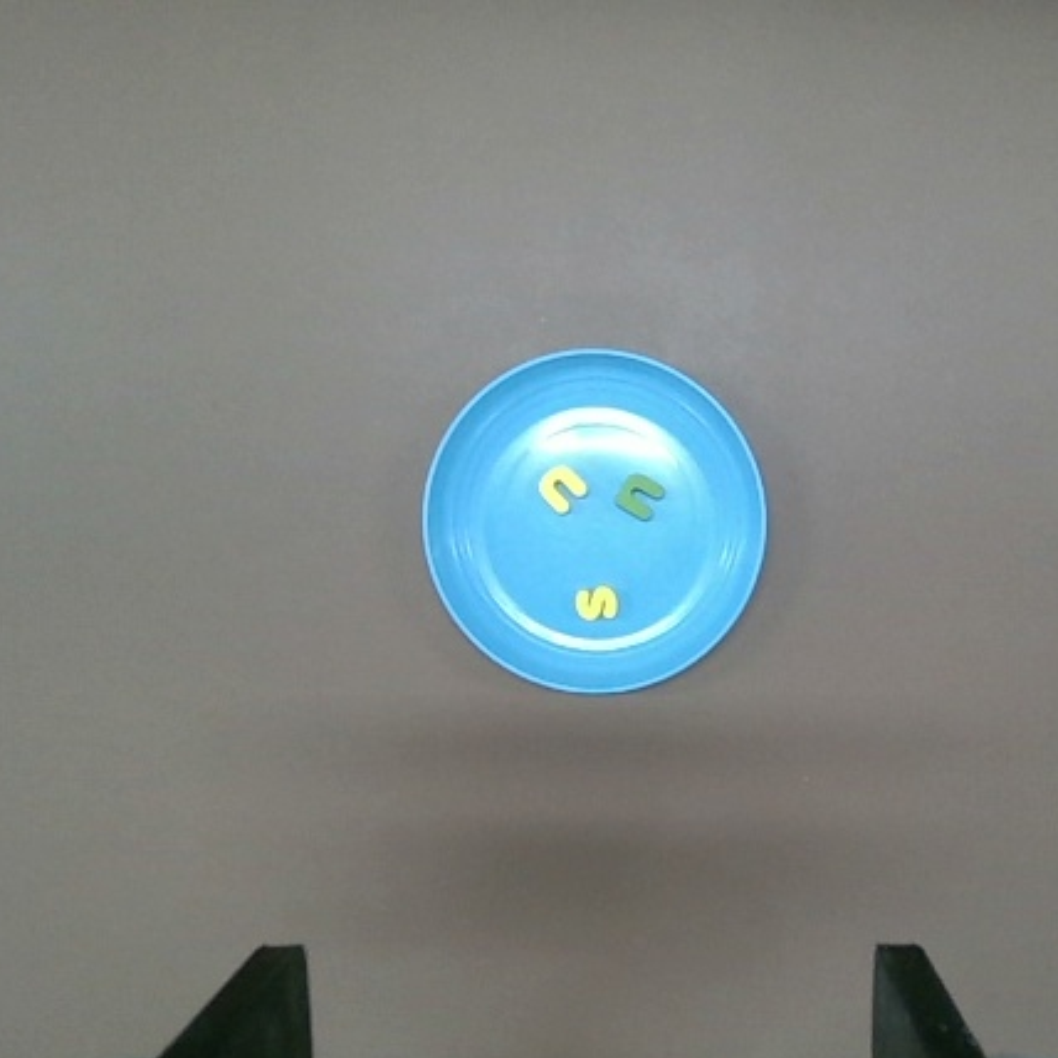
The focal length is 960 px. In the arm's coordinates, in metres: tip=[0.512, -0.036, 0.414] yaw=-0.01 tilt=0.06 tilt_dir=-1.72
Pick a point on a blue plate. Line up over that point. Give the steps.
Blue plate: pixel (594, 517)
Spot straight below the gripper: (644, 610)
Error right in the picture ≈ -0.029 m
Error up in the picture ≈ 0.055 m
Picture right, in the arm's axes = (cos(yaw), sin(yaw)) = (cos(-0.01), sin(-0.01)) = (1.000, -0.010)
Picture up, in the arm's axes = (-sin(yaw), cos(yaw)) = (0.010, 1.000)
Move = error right * picture right + error up * picture up = -0.029 * (1.000, -0.010) + 0.055 * (0.010, 1.000) = (-0.028, 0.055) m
New position = tip + move = (0.512, -0.036) + (-0.028, 0.055) = (0.484, 0.019) m
Length of the move = sqrt((-0.028)^2 + 0.055^2) = 0.062 m
Lined up to begin with (within 0.02 m)? 0.062 >= 0.02, so no
